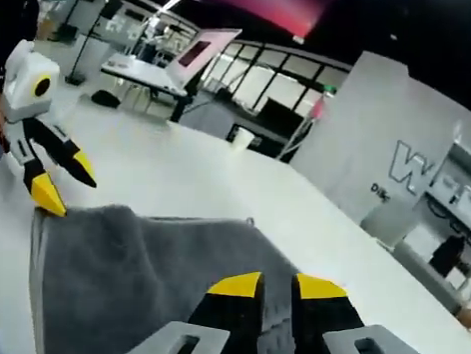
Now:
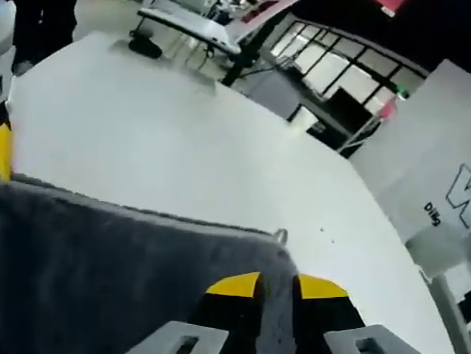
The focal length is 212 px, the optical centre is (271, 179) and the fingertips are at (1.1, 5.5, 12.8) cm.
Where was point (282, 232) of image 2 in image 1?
[250, 220]
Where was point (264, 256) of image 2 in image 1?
[249, 248]
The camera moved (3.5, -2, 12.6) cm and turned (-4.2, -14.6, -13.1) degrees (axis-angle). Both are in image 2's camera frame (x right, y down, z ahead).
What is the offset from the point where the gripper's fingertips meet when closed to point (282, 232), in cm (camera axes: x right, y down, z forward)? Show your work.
In image 1: (250, 220)
Lens distortion: small
Without the rotation = (250, 220) rotated by (4.2, 14.6, 13.1) degrees = (297, 205)
Shift in y = 205 − 232 = -27 px
Pixels from centre = 205 − 179 = 26 px
Depth = (focal length × move down − pixels from centre × move ahead) / shift = (212 × (-2) − 26 × 12.6) / (-27) = (-424 − 327.6) / (-27) = -751.6 / (-27) = 27.8 cm
Right of the camera ≈ 1.6 cm
Down from the camera ≈ 7.2 cm
Offset = (right, down, depth) − fingertips = (1.6, 7.2, 27.8) − (1.1, 5.5, 12.8) = (0.5, 1.7, 15.0) cm
Is that point where the fingertips would close? no
